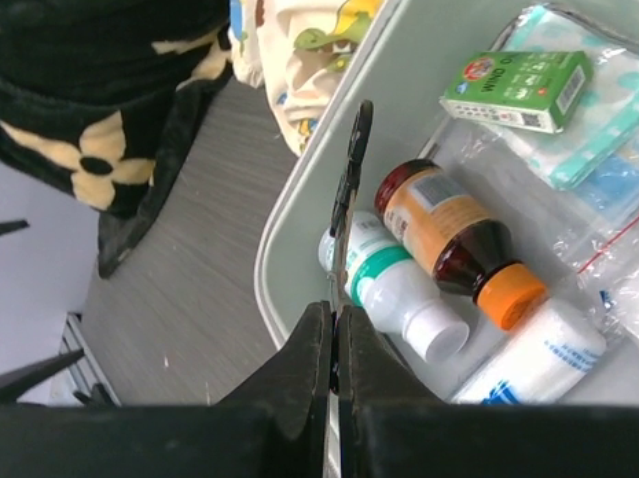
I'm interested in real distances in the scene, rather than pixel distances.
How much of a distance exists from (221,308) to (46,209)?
0.475 metres

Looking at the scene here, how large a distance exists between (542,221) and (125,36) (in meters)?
0.414

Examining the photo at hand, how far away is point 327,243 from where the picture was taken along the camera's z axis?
32.2cm

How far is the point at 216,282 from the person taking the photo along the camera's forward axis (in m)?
0.532

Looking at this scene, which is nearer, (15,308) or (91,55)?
(91,55)

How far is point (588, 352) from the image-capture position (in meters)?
0.213

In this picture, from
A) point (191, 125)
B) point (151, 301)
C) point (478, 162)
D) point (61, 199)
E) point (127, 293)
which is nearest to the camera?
point (478, 162)

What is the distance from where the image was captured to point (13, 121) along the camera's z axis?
0.575 m

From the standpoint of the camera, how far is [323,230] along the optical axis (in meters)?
0.328

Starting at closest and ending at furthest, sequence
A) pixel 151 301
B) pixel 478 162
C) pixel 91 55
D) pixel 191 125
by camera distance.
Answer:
pixel 478 162 < pixel 91 55 < pixel 191 125 < pixel 151 301

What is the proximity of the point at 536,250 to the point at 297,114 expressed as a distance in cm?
20.2

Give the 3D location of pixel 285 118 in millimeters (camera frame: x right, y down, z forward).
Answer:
(-25, -91, 412)

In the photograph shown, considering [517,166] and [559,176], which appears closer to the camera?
[559,176]

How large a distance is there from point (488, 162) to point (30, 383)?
0.318m

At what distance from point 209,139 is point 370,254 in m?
0.344

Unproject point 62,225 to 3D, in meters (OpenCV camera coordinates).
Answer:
(-0.403, -0.020, 0.864)

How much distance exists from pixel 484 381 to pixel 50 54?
0.489 m

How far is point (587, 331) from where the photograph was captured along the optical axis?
21.5 cm

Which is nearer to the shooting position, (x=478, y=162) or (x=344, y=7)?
(x=478, y=162)

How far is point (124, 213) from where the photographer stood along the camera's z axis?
2.243 feet

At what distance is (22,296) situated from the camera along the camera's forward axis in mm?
865

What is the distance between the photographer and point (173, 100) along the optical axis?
588 millimetres

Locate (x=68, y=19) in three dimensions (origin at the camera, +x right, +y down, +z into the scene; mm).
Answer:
(-218, -191, 481)
